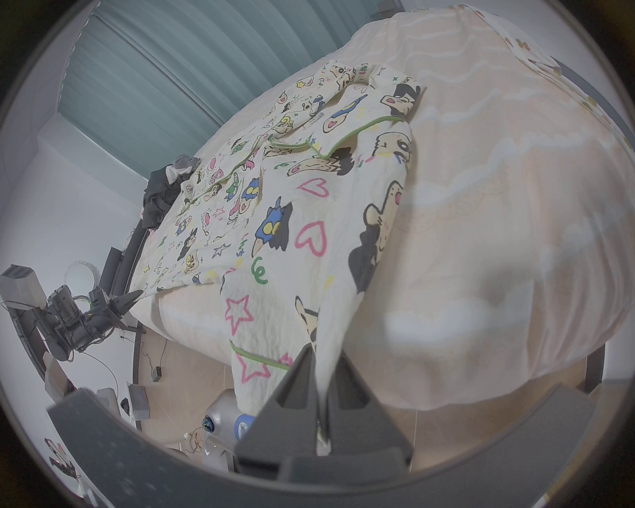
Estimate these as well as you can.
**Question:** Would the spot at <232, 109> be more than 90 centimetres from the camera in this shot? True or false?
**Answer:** true

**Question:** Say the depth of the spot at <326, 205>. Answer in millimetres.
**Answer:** 108 millimetres

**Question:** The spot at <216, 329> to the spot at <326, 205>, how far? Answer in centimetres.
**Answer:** 15.7 centimetres

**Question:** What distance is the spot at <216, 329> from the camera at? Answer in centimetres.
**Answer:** 14.9 centimetres

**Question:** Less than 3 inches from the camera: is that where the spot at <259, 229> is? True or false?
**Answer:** false

